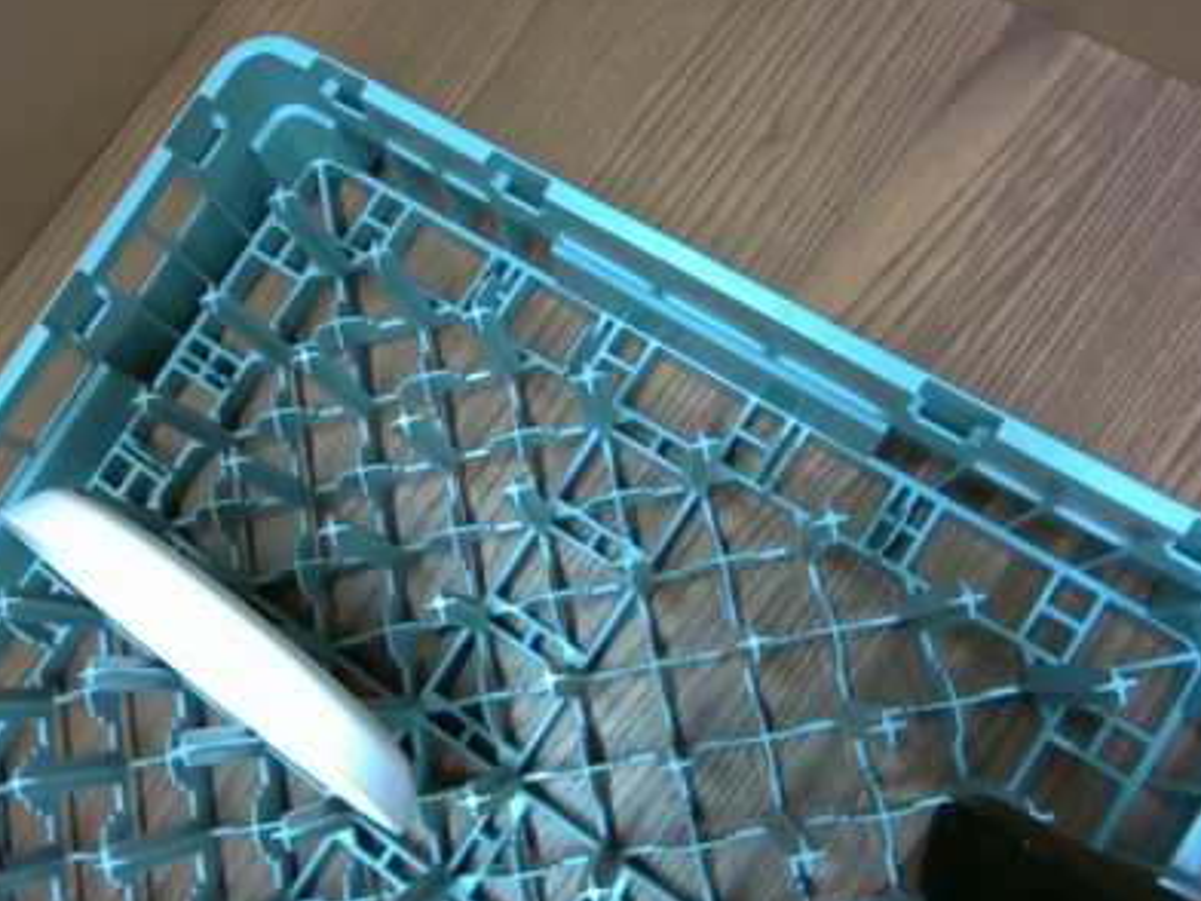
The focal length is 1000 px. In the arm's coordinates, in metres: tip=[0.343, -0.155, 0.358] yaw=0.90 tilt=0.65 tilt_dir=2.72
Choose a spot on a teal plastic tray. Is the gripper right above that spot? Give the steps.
Teal plastic tray: at (727, 596)
Where the gripper would land: (612, 716)
Error right in the picture ≈ 0.052 m
Error up in the picture ≈ 0.053 m
Picture right, in the arm's axes = (cos(yaw), sin(yaw)) = (cos(0.90), sin(0.90)) = (0.622, 0.783)
Picture up, in the arm's axes = (-sin(yaw), cos(yaw)) = (-0.783, 0.622)
Move = error right * picture right + error up * picture up = 0.052 * (0.622, 0.783) + 0.053 * (-0.783, 0.622) = (-0.009, 0.074) m
Target = tip + move = (0.343, -0.155) + (-0.009, 0.074) = (0.334, -0.081) m
Distance to move = sqrt((-0.009)^2 + 0.074^2) = 0.075 m
Lined up (within 0.02 m)? 0.075 >= 0.02, so no
